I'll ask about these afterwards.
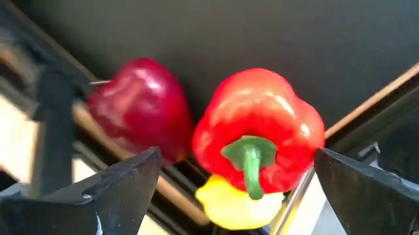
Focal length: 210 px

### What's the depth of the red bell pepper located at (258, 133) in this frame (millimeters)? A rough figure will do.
106mm

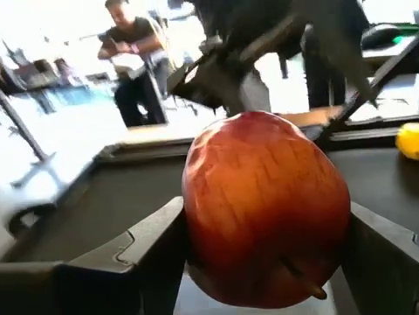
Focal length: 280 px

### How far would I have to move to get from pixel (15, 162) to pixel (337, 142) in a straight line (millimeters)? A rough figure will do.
3111mm

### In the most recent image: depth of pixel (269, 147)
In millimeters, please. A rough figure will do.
86mm

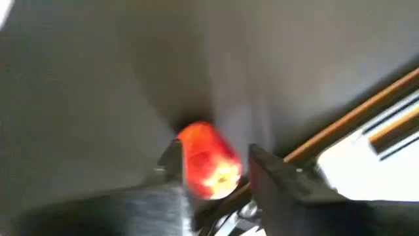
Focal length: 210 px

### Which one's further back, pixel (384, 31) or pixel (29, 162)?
Pixel (29, 162)

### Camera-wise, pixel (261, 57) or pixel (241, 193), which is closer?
Pixel (261, 57)

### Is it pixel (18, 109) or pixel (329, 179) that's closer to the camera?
Pixel (18, 109)

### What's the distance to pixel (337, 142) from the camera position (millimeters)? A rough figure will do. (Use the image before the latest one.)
500mm

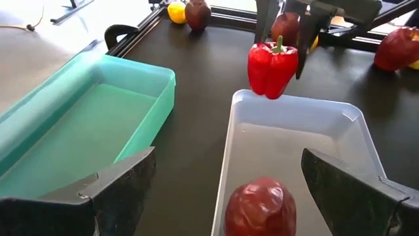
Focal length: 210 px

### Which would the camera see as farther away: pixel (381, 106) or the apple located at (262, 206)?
Pixel (381, 106)

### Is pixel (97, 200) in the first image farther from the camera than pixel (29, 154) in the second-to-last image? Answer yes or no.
No

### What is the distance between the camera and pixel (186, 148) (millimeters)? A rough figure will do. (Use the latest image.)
325mm

